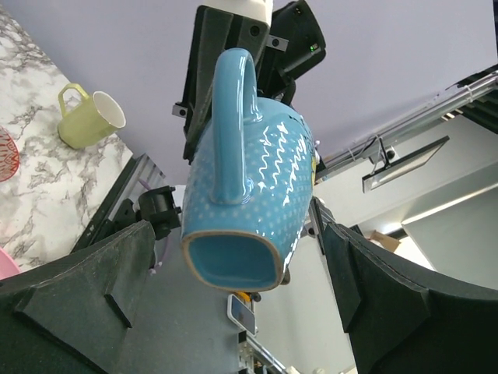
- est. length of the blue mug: 0.116 meters
